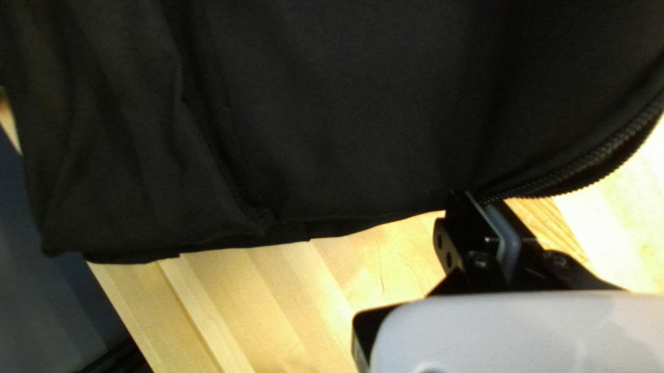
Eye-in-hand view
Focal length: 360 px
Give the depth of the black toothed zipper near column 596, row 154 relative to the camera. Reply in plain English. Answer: The distance from the camera to the black toothed zipper near column 596, row 154 is 4.4 inches.
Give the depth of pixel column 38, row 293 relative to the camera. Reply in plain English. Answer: The distance from the camera to pixel column 38, row 293 is 17.3 inches.
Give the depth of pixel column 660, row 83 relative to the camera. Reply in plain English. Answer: The distance from the camera to pixel column 660, row 83 is 4.0 inches.
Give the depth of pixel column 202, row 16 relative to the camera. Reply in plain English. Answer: The distance from the camera to pixel column 202, row 16 is 6.6 inches.
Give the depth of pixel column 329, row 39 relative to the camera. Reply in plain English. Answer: The distance from the camera to pixel column 329, row 39 is 6.2 inches.
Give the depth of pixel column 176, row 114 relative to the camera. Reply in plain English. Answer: The distance from the camera to pixel column 176, row 114 is 6.9 inches.
